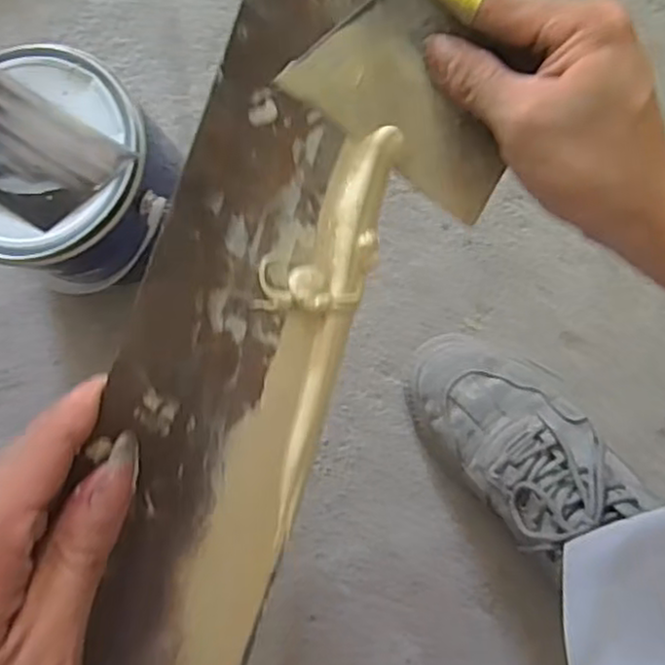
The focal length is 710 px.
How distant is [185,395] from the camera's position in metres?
0.262

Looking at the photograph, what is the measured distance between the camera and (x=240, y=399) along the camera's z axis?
27.3 cm

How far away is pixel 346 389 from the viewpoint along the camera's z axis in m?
0.603

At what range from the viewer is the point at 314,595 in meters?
0.600

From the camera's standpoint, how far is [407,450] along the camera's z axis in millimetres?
590

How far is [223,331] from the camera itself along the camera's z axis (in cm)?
26.8

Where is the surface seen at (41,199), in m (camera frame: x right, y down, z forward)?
(-0.190, -0.088, 0.449)

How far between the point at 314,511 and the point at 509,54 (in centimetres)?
41.6

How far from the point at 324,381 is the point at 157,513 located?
78mm

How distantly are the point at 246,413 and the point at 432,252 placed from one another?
357mm

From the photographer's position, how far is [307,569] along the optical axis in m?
0.600

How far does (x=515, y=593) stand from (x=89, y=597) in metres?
0.430

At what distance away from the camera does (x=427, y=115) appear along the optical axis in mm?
310

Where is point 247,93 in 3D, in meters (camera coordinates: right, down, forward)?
(-0.034, -0.096, 0.271)

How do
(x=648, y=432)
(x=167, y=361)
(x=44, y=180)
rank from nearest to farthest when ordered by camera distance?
(x=167, y=361)
(x=44, y=180)
(x=648, y=432)

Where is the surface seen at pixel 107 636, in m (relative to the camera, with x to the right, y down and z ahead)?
(-0.078, 0.102, 0.259)

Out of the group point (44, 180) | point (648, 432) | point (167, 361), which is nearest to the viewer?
point (167, 361)

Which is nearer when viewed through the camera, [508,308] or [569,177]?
[569,177]

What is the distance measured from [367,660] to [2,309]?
409 millimetres

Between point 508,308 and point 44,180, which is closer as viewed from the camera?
point 44,180

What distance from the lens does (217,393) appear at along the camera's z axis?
0.267m

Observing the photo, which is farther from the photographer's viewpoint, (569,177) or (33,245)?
(33,245)

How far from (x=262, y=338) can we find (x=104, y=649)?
119mm
